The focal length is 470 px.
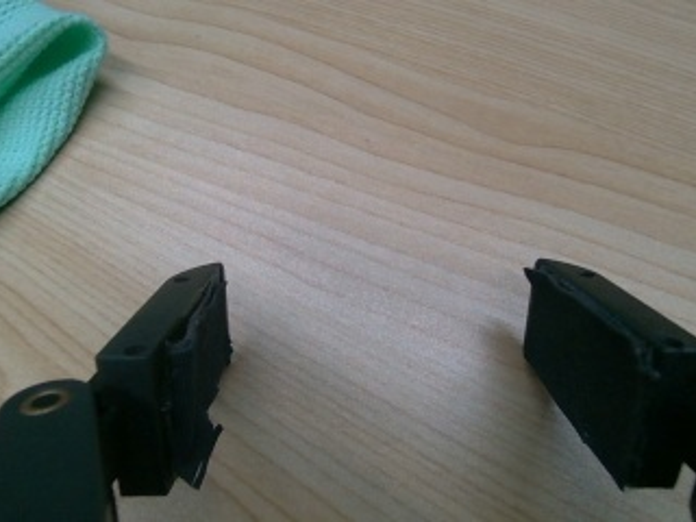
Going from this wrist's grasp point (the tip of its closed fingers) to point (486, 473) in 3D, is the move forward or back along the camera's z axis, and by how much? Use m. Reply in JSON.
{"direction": "back", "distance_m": 0.018}

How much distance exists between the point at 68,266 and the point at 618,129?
157mm

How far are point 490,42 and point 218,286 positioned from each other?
13.1 centimetres

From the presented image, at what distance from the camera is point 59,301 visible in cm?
11.2

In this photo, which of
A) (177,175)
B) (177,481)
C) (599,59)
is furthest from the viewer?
(599,59)

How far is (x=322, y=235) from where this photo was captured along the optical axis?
12.1 cm

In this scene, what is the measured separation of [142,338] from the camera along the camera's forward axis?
6.3 cm

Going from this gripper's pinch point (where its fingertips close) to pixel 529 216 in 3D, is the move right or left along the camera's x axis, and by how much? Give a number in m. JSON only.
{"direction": "right", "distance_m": 0.041}

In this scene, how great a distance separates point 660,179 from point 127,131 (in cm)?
15.3

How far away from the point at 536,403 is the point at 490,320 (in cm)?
2.0

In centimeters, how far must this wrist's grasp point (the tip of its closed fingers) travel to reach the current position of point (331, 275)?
1.2

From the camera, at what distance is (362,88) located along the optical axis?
0.15 metres

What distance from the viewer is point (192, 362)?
6.5 centimetres

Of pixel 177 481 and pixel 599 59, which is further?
pixel 599 59

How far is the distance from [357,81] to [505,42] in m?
0.05

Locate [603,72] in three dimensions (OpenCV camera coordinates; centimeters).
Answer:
(8.2, -6.1, 15.3)

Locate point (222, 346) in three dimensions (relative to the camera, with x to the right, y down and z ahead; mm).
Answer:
(-25, 17, 94)

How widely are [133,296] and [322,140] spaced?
6.7cm

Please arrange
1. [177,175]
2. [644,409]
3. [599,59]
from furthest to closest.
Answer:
[599,59], [177,175], [644,409]

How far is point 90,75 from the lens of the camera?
139mm

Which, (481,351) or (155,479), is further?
(481,351)

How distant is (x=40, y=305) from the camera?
0.11m

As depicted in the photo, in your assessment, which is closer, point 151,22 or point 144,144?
point 144,144

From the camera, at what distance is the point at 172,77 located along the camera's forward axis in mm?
152

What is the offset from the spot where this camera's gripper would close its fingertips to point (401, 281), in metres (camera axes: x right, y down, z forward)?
(0.006, -0.001, 0.003)

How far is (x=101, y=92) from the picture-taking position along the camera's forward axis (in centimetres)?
14.8

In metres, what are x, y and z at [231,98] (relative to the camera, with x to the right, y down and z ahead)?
(-0.036, -0.051, 0.146)
